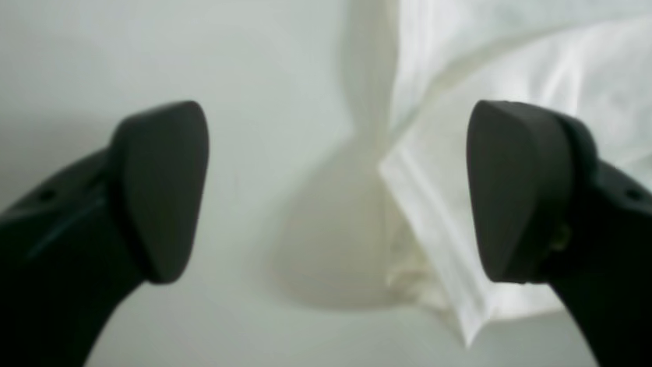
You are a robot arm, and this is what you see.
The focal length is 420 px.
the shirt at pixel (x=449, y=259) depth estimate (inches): 8.7
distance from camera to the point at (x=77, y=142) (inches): 9.3
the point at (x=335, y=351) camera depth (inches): 9.2
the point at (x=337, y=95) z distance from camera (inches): 8.6
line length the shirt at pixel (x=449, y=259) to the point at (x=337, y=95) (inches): 4.1
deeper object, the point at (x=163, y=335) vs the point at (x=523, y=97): point at (x=163, y=335)
